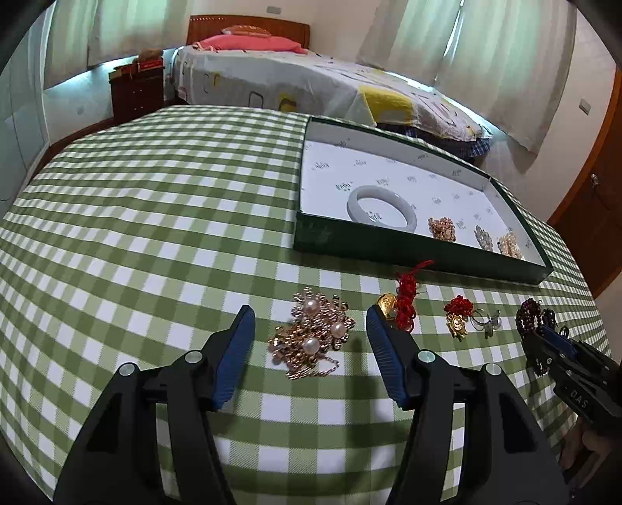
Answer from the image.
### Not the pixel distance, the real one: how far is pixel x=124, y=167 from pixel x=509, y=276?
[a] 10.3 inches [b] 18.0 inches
[b]

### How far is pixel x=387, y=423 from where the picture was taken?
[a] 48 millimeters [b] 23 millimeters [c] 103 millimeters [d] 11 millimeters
[c]

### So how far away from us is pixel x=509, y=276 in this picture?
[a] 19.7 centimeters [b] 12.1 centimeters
[a]

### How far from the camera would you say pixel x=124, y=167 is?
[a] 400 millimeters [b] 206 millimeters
[b]

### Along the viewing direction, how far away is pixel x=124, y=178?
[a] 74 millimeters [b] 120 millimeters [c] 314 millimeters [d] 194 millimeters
[d]

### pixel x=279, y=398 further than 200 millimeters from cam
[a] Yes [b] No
[b]

